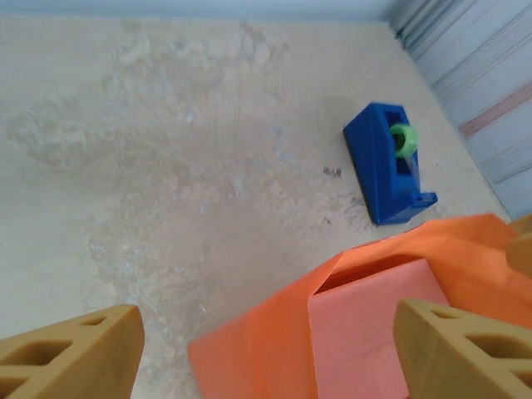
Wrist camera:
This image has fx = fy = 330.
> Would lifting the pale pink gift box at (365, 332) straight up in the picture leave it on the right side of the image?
Yes
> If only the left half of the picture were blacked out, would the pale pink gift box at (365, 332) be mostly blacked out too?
No
